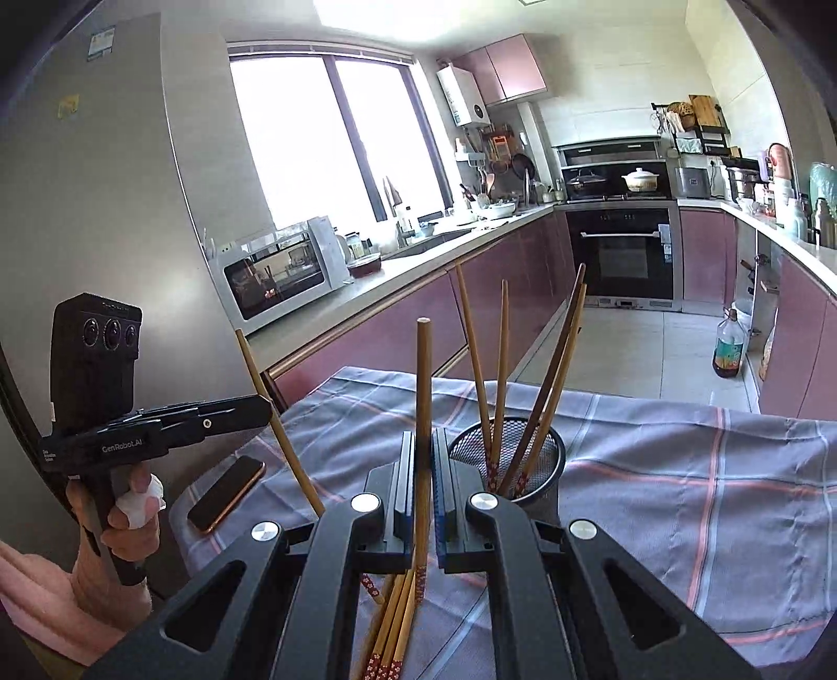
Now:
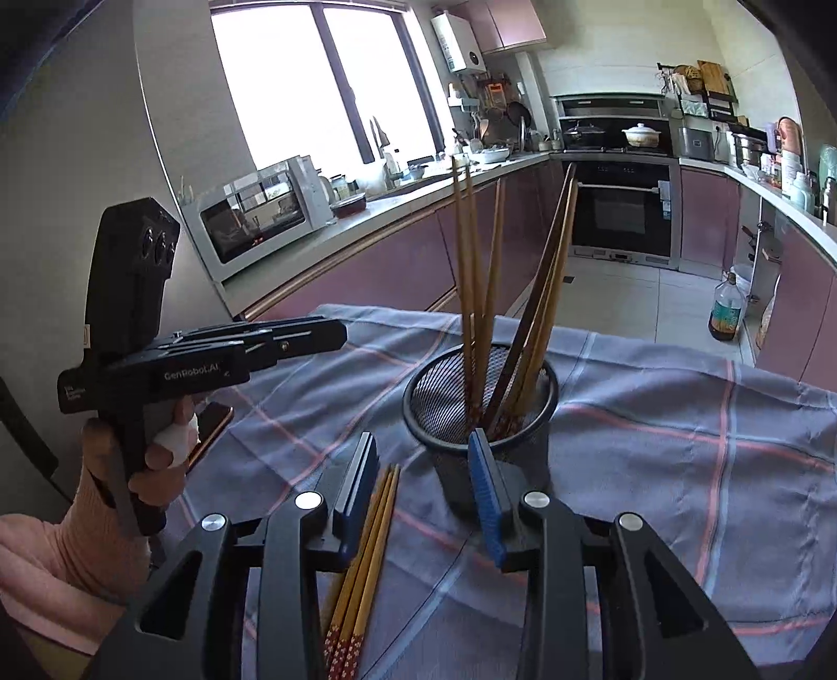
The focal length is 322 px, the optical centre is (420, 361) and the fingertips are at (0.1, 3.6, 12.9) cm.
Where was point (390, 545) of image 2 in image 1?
[424, 586]
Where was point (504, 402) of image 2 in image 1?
[520, 465]
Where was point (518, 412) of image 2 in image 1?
[533, 472]
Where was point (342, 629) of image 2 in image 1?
[383, 656]
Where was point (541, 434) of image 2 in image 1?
[552, 490]
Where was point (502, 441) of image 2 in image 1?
[520, 499]
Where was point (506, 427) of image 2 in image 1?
[523, 485]
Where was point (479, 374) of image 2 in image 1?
[497, 439]
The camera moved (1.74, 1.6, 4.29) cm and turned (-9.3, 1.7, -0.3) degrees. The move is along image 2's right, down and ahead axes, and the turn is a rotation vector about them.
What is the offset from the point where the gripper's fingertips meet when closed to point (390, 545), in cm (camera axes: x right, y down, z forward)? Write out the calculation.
Same point in image 1: (424, 586)
Lens distortion: too large to triangulate
Estimated depth ~ 20.8 cm
Right of the camera ~ -2.3 cm
Down from the camera ~ 13.5 cm
From the fingertips = (right, down, depth) - fingertips = (-2.3, 13.5, 20.8) - (0.1, 3.6, 12.9) = (-2.4, 9.9, 7.9) cm
Is that point where the fingertips would close? no
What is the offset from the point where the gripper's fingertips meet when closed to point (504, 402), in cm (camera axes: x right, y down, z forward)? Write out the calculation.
Same point in image 1: (520, 465)
Lens distortion: small
With the camera's turn undone = (520, 465) rotated by (9.3, -1.7, 0.3) degrees = (506, 410)
Shift in y = 410 - 402 = 8 px, too small to triangulate
Estimated depth ~ 19.3 cm
Right of the camera ~ 5.2 cm
Down from the camera ~ 2.5 cm
From the fingertips = (right, down, depth) - fingertips = (5.2, 2.5, 19.3) - (0.1, 3.6, 12.9) = (5.1, -1.1, 6.4) cm
Is that point where the fingertips would close? no
